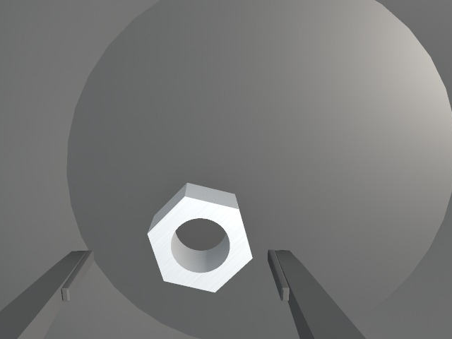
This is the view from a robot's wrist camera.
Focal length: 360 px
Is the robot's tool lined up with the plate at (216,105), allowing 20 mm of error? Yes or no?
No.
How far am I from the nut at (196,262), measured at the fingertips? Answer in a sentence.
The gap is 7 mm.
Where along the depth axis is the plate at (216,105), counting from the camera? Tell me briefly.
Roughly 130 mm.
